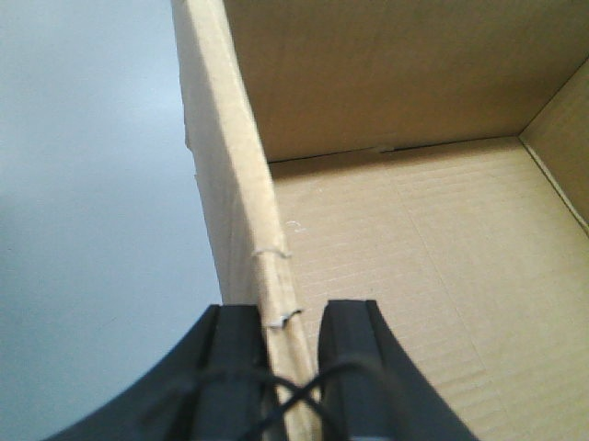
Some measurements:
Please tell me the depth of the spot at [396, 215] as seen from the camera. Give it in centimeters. 34.6
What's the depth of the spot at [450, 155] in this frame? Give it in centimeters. 38.8
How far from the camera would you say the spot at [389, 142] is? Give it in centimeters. 37.0
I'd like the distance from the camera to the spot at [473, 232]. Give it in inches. 13.8
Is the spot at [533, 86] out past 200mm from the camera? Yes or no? yes
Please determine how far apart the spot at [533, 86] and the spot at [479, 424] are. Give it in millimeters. 248
